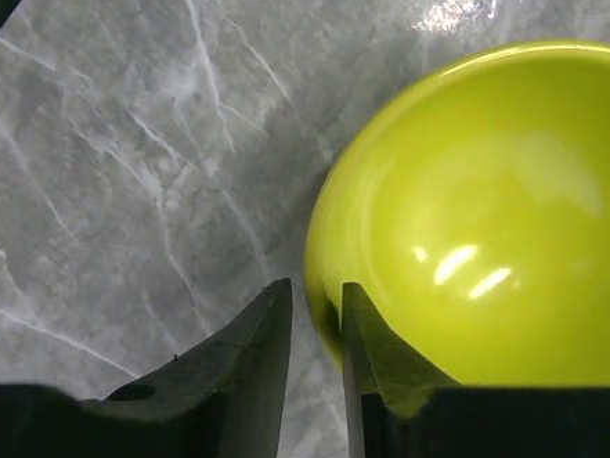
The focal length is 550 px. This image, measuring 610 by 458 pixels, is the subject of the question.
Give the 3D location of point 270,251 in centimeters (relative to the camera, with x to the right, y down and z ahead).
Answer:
(-1.2, 0.8, 19.4)

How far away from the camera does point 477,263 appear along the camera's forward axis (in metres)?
0.17

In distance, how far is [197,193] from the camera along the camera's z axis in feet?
0.61

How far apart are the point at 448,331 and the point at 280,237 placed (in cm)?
6.5

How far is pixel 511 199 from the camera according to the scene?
16.5 cm

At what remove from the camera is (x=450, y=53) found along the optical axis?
17.2 centimetres

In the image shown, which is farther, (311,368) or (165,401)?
(311,368)

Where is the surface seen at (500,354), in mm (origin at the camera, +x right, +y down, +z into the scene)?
(61, 39, 167)

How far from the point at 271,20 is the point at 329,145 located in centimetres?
4.3

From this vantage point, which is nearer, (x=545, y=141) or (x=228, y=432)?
(x=228, y=432)

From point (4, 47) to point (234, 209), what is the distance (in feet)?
0.28

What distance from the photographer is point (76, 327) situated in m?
0.20

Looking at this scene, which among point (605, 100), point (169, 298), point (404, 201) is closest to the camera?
point (605, 100)

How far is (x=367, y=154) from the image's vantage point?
0.14 m

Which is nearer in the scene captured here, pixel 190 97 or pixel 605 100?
pixel 605 100

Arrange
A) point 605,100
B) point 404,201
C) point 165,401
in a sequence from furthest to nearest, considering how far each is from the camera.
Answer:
1. point 404,201
2. point 605,100
3. point 165,401

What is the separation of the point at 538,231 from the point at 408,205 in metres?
0.04

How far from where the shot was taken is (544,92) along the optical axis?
0.14 metres

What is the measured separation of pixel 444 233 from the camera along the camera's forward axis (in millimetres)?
170

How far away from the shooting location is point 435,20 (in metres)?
0.17

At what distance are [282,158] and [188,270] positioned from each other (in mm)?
53

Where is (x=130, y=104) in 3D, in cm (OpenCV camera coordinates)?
(-5.5, -3.9, 17.4)
